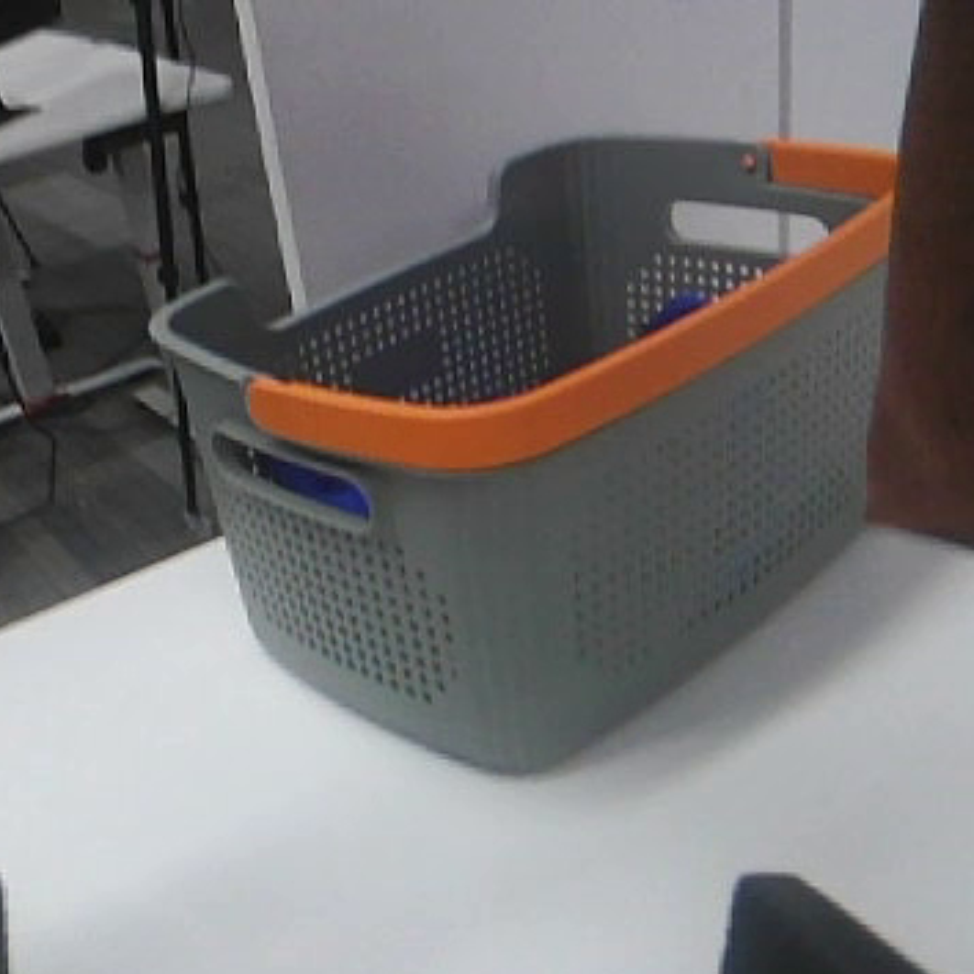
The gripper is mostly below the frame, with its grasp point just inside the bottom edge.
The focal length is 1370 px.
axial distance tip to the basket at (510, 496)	426 millimeters
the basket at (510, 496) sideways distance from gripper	right: 68 millimeters
